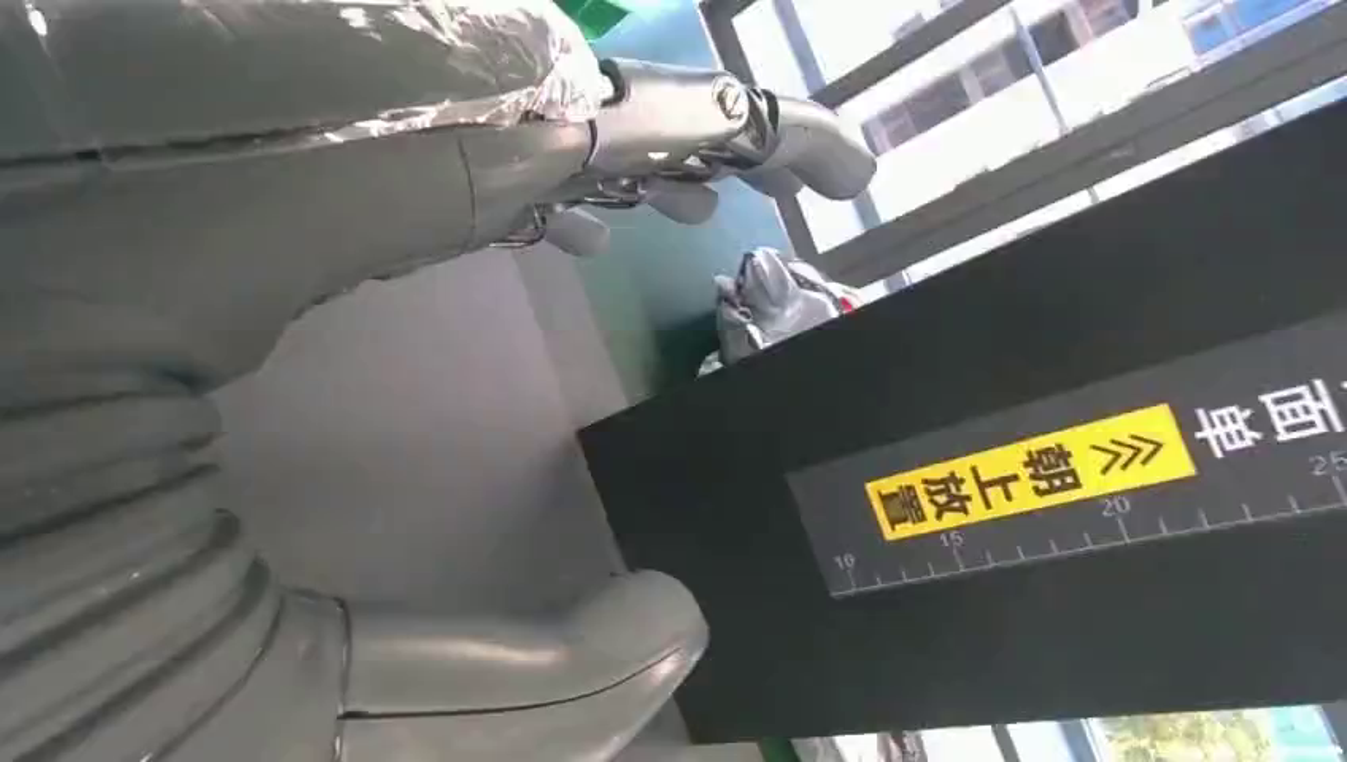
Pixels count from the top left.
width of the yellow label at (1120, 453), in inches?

0.9

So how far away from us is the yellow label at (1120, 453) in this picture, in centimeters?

20.2

